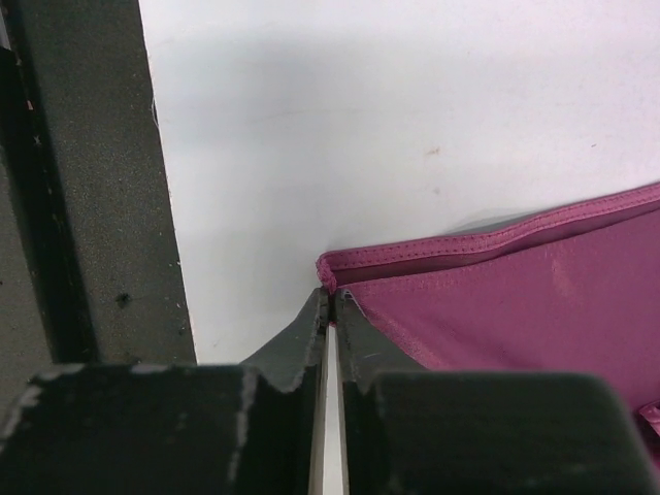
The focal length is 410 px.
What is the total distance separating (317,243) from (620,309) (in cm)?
15.5

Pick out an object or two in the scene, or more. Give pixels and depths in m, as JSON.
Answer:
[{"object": "napkin", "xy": [517, 298], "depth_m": 0.175}]

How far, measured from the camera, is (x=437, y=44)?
0.145 m

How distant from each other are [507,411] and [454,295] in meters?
0.139

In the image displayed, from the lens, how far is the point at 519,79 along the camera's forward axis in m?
0.158

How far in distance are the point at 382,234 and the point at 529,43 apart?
0.095 metres

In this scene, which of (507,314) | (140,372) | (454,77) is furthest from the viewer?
(507,314)

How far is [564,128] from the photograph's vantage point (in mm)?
169

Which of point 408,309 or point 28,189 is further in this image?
point 408,309

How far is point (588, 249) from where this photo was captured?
0.181m

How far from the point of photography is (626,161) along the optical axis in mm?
183

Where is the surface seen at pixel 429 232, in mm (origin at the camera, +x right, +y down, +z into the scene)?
(38, -7, 160)

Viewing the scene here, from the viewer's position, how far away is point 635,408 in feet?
0.686

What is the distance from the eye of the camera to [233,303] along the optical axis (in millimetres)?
142

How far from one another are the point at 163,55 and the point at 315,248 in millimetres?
78

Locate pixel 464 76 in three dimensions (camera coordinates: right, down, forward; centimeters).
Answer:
(4.9, -6.5, 15.0)

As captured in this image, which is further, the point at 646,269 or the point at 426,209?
the point at 646,269

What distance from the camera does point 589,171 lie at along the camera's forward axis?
7.01 inches
